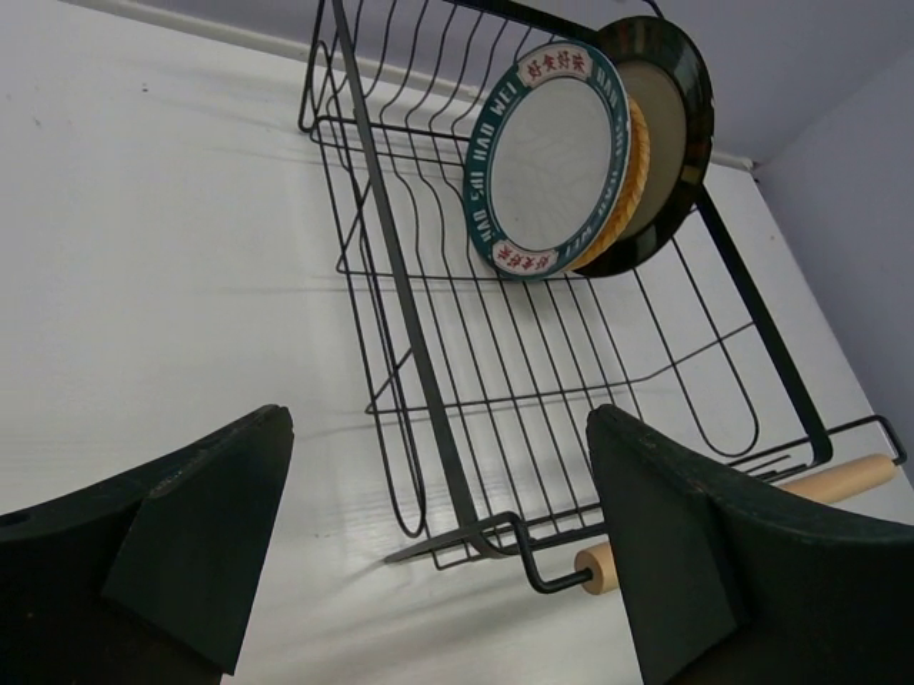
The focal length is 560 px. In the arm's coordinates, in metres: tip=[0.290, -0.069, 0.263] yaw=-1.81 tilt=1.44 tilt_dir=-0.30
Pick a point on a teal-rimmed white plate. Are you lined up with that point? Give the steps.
Teal-rimmed white plate: at (547, 156)
Going straight down, the gripper lands at: (282, 567)
Error right in the image ≈ 0.153 m
Error up in the image ≈ 0.328 m
Image right, in the arm's axes = (cos(yaw), sin(yaw)) = (cos(-1.81), sin(-1.81)) = (-0.237, -0.972)
Image up, in the arm's axes = (-sin(yaw), cos(yaw)) = (0.972, -0.237)
Move = error right × image right + error up × image up = 0.153 × (-0.237, -0.972) + 0.328 × (0.972, -0.237) = (0.283, -0.226) m
New position = tip + move = (0.290, -0.069) + (0.283, -0.226) = (0.573, -0.295) m
Length of the move = √(0.283² + (-0.226)²) = 0.362 m
Lined up (within 0.02 m)? 0.362 ≥ 0.02, so no
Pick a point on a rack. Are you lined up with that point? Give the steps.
Rack: at (487, 367)
Going straight down, the gripper lands at: (282, 567)
Error right in the image ≈ 0.146 m
Error up in the image ≈ 0.175 m
Image right, in the arm's axes = (cos(yaw), sin(yaw)) = (cos(-1.81), sin(-1.81)) = (-0.237, -0.972)
Image up, in the arm's axes = (-sin(yaw), cos(yaw)) = (0.972, -0.237)
Move = error right × image right + error up × image up = 0.146 × (-0.237, -0.972) + 0.175 × (0.972, -0.237) = (0.135, -0.183) m
New position = tip + move = (0.290, -0.069) + (0.135, -0.183) = (0.425, -0.252) m
Length of the move = √(0.135² + (-0.183)²) = 0.227 m
Lined up (within 0.02 m)? 0.227 ≥ 0.02, so no
